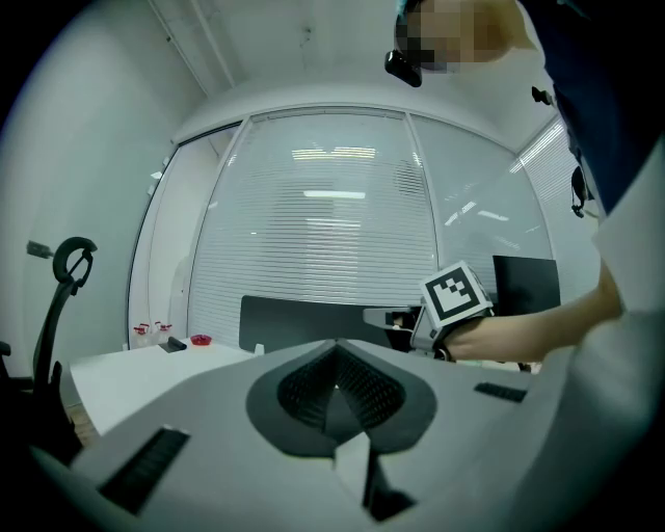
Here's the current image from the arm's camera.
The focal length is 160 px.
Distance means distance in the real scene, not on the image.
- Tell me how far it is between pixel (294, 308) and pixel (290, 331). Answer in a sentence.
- Measured point to point, pixel (294, 308) and pixel (290, 331) are 9.8 cm apart.
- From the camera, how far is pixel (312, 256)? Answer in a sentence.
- The camera is separated from pixel (312, 256) by 68.5 cm.
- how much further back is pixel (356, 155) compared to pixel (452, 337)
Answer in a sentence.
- Compared with pixel (452, 337), pixel (356, 155) is farther from the lens by 63.7 cm.
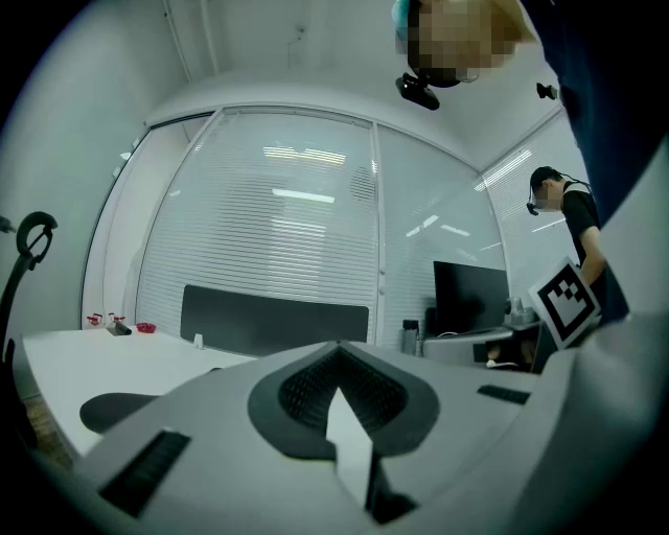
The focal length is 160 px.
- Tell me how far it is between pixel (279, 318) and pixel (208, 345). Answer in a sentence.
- Measured point to point, pixel (279, 318) and pixel (208, 345) are 33.5 cm apart.
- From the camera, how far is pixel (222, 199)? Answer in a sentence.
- The camera is separated from pixel (222, 199) by 67.5 cm.
